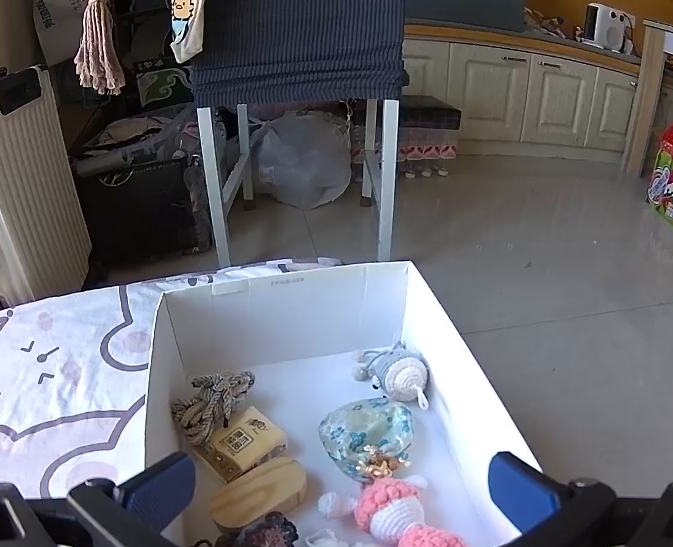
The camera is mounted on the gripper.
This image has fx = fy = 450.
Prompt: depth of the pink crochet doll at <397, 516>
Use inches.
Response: Close to 12.0 in.

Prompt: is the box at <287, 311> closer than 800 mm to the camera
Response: yes

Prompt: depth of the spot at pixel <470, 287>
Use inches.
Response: The camera is 36.7 in from the spot at pixel <470, 287>.

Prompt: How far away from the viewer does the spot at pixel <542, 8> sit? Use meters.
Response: It's 1.759 m away.

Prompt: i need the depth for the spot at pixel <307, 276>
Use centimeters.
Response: 46.0 cm.

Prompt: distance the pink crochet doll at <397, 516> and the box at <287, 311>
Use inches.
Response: Approximately 9.4 in.

